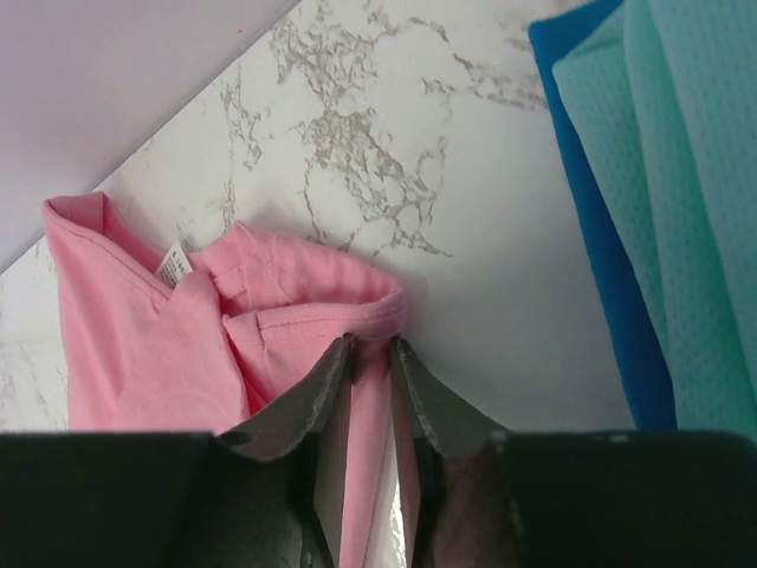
To line up the gripper with the white tag at x=174, y=266, which way, right or left, should the white tag at x=174, y=266 be moved in the camera's view?
A) left
B) right
B)
To lose sight of the pink cloth at x=195, y=355 as quickly as possible by panning, which way should the camera go, right or left?
A) right
B) left
A)
To tow the pink cloth at x=195, y=355 closer to the centre of the photo, which side of it should the rope be tied to, left or right?
A) left
B) right
B)
